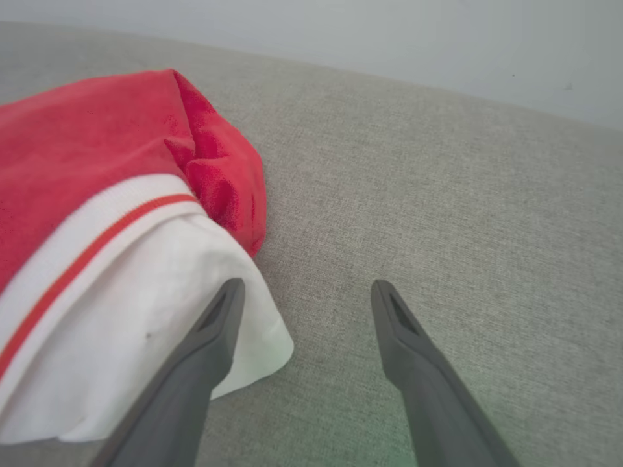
If I'm looking through this camera, how far away is the surface at 372,59 in centimetres? A rough figure will do. Use a full sentence. Seen from the camera, the surface at 372,59 lies at a depth of 42 centimetres.
For this image, determine the depth of the white sleeve seen at 148,324. (Unit: centimetres) A rough figure will do. Use a full sentence. The white sleeve seen at 148,324 has a depth from the camera of 9 centimetres.
Distance of the surface at 505,112 from the lens in centimetres? A rough figure will do. Use a full sentence. Looking through the camera, the surface at 505,112 is about 26 centimetres away.
how far is the white sleeve seen at 148,324 from the surface at 372,59 in real life
(Unit: centimetres) A rough figure will do. Use a full sentence. The direct distance between the surface at 372,59 and the white sleeve seen at 148,324 works out to 43 centimetres.
